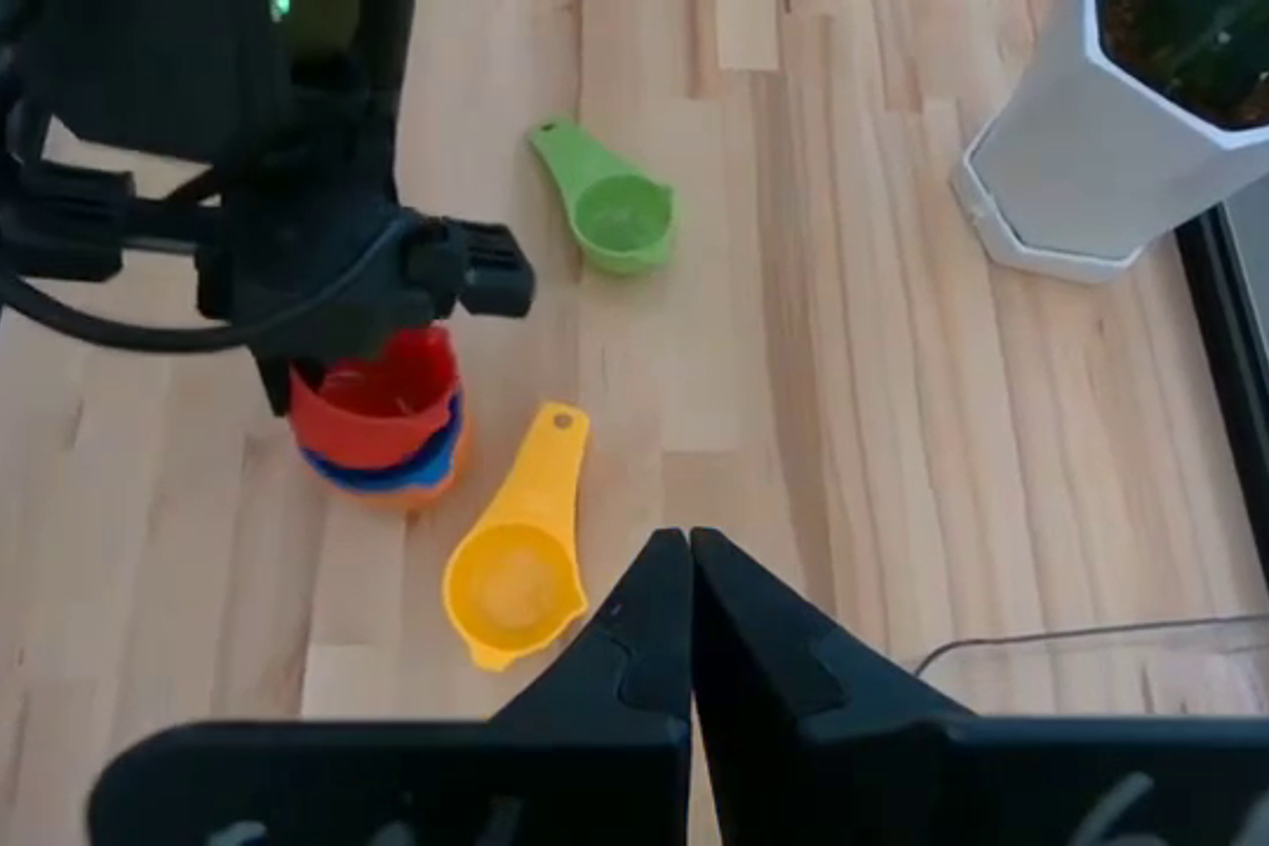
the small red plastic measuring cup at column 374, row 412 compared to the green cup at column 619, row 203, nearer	The small red plastic measuring cup.
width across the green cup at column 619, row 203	0.051 m.
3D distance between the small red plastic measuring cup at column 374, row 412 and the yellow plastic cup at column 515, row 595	0.116 m.
